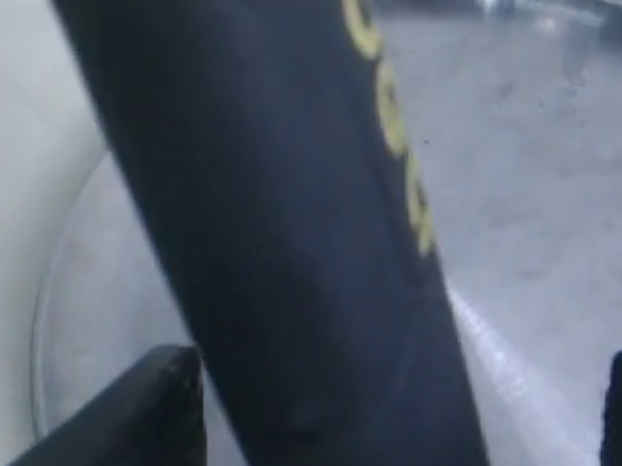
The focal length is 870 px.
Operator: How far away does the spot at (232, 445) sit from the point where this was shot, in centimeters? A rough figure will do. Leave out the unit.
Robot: 27
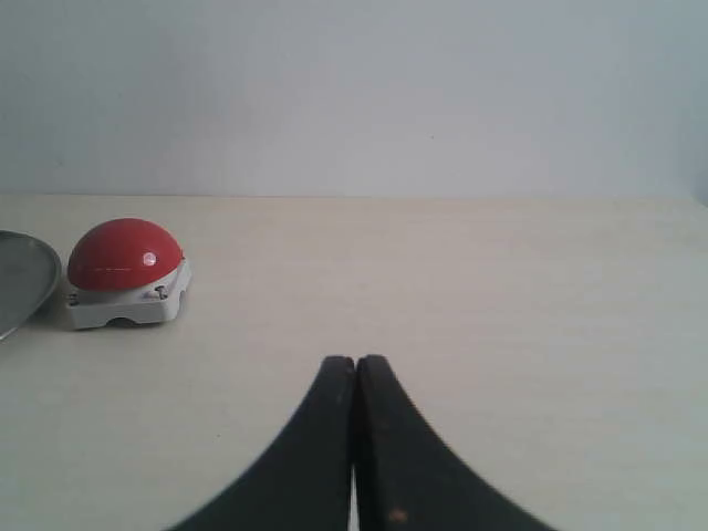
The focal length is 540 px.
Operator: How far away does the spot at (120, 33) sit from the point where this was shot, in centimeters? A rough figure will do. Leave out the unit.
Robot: 62
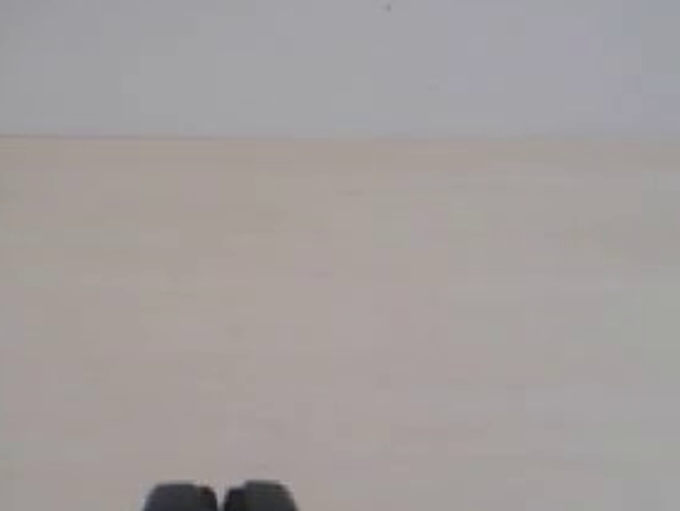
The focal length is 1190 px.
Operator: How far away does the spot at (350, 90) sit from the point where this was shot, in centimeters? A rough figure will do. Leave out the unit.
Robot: 72
